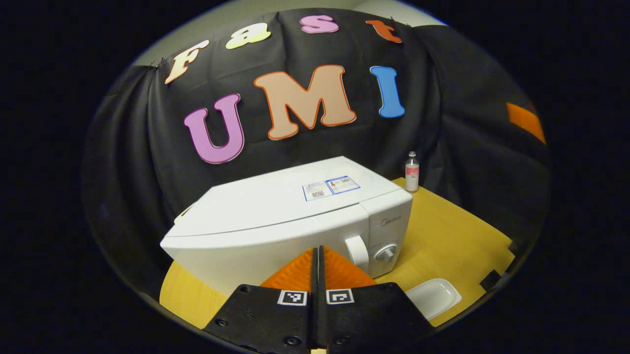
From the viewpoint of this photo, the point at [357, 73] is 19.6 inches away.
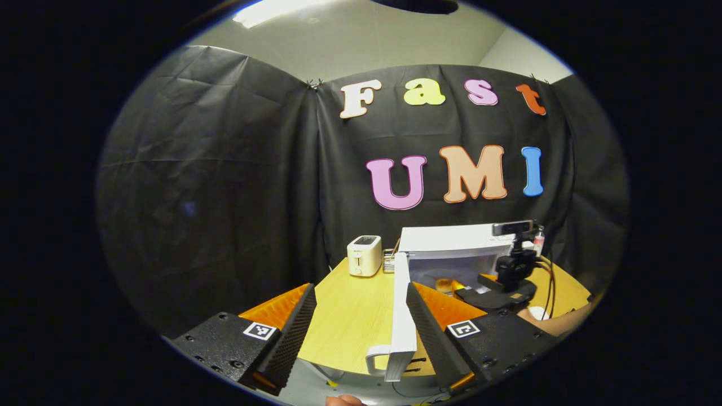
From the viewpoint of this photo, the point at [365, 133] is 35.4 inches away.
